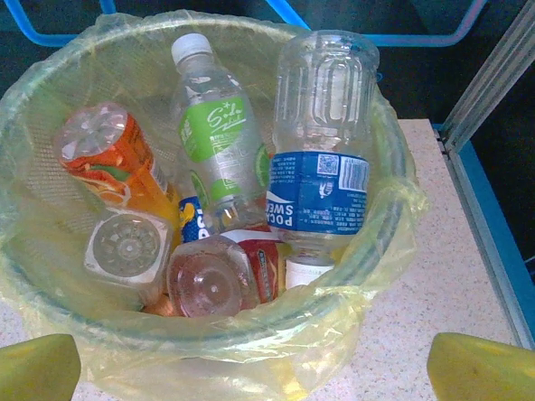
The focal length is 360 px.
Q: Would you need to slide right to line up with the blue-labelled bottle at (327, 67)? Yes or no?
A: Yes.
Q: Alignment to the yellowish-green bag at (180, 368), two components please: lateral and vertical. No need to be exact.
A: 4 cm to the left and 9 cm down should do it.
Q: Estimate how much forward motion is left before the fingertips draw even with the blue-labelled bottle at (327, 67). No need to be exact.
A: Looks like 15 cm.
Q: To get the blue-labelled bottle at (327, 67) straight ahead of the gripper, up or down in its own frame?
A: In gripper coordinates, the vertical direction toward the blue-labelled bottle at (327, 67) is up.
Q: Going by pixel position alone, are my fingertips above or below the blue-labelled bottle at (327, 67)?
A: The fingertips appear below the blue-labelled bottle at (327, 67) in the picture.
